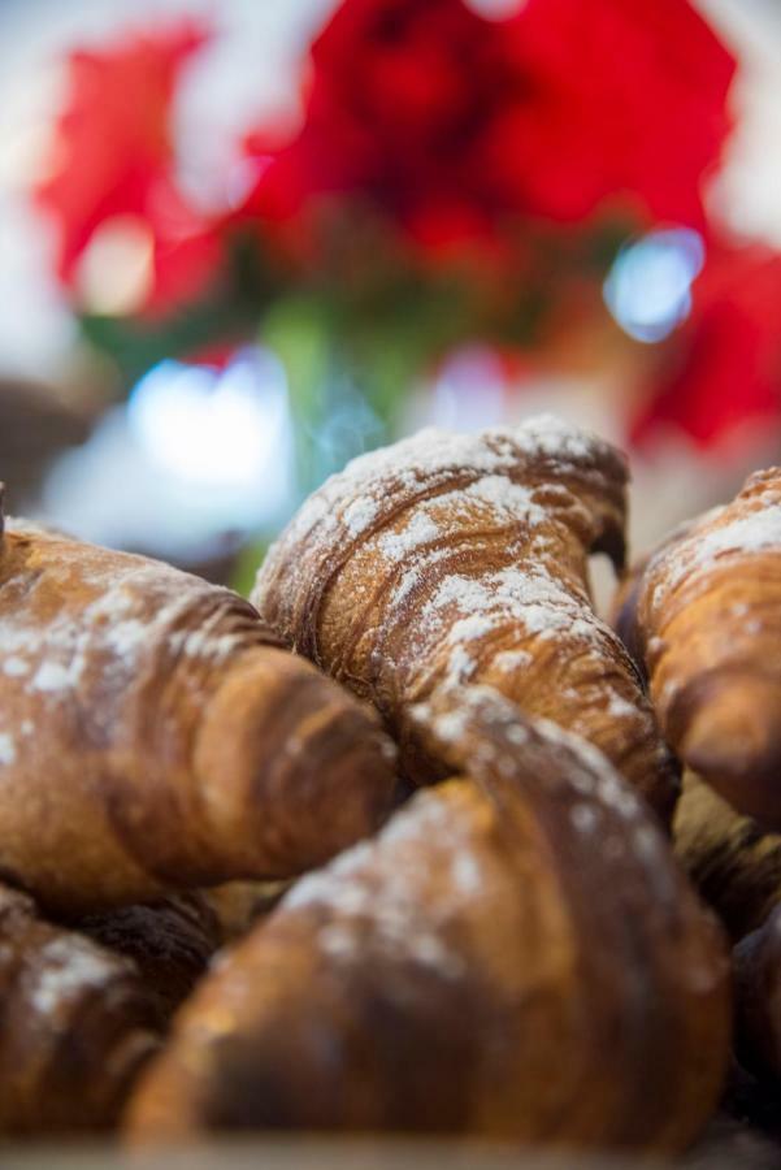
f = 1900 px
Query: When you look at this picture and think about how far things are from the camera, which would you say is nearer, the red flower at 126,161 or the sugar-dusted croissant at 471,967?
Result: In this photo, of the red flower at 126,161 and the sugar-dusted croissant at 471,967, the one closer to the camera is the sugar-dusted croissant.
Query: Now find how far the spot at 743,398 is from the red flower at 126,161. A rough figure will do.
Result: A string stretched from the red flower at 126,161 to the spot at 743,398 would measure 23 cm.
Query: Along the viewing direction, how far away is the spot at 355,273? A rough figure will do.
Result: The distance from the camera to the spot at 355,273 is 63 cm.
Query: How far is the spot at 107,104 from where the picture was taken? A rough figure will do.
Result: Judging by eye, the spot at 107,104 is 63 cm from the camera.
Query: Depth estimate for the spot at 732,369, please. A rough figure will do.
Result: In this image, the depth of the spot at 732,369 is roughly 68 cm.
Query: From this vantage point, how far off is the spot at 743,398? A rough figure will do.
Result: The spot at 743,398 sits 67 cm from the camera.
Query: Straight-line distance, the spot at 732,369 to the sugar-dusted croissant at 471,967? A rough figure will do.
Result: Measured point to point, the spot at 732,369 and the sugar-dusted croissant at 471,967 are 42 cm apart.
